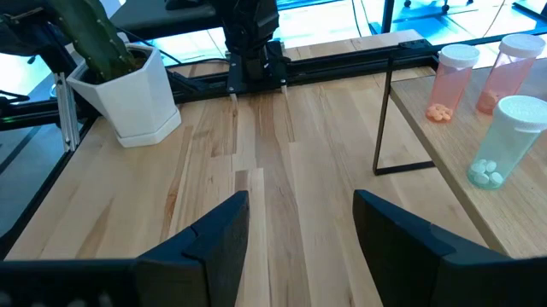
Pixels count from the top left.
Using the gripper's own axes, the move from the fingertips to the pink bottle located at (521, 46) is 17.0 cm to the right, 5.9 cm up and 12.3 cm forward.
My fingers reach the green plant located at (86, 26) once I move 27.4 cm to the left, 8.8 cm up and 31.5 cm forward.
The plant pot located at (132, 99) is positioned to the gripper's left.
The plant pot located at (132, 99) lies ahead of the gripper tips, along the gripper axis, by 34.3 cm.
